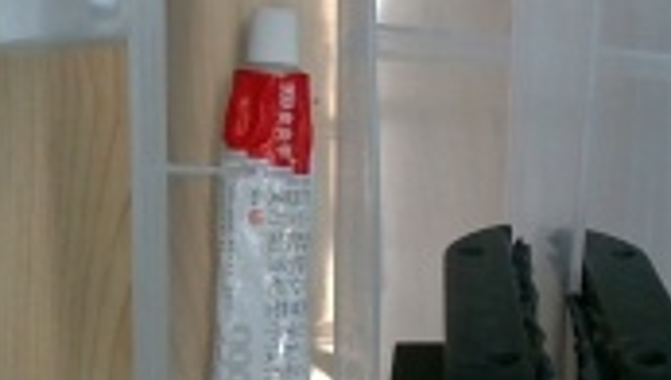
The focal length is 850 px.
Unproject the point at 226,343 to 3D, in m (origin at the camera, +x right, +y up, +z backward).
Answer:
(-0.031, -0.045, -0.254)

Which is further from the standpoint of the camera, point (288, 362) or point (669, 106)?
point (288, 362)

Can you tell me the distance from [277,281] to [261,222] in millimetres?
18

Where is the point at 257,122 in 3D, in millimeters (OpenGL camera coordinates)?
(-21, 19, -250)

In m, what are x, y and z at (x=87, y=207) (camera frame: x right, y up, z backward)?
(-0.070, -0.006, -0.257)

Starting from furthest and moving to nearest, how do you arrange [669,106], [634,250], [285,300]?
1. [285,300]
2. [669,106]
3. [634,250]

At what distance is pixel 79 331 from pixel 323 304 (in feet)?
0.232

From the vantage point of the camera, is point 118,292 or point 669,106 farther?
point 118,292

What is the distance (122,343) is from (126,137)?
6.1 centimetres

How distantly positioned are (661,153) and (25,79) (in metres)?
0.175

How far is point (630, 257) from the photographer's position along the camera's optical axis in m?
0.101

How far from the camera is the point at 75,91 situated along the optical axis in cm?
25.6

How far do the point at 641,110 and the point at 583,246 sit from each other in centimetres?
9.2

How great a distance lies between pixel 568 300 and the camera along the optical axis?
0.099m

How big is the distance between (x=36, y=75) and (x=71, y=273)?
0.057 m

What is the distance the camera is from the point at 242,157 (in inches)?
9.92

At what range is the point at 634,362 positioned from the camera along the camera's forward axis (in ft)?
0.244

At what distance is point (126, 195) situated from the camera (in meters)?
0.259

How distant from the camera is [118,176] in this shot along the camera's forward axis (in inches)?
10.19

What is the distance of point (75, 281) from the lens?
0.841 ft

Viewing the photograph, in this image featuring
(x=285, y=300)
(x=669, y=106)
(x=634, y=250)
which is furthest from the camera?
(x=285, y=300)

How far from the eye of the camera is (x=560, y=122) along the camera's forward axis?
10.8cm

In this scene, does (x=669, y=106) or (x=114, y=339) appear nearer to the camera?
(x=669, y=106)
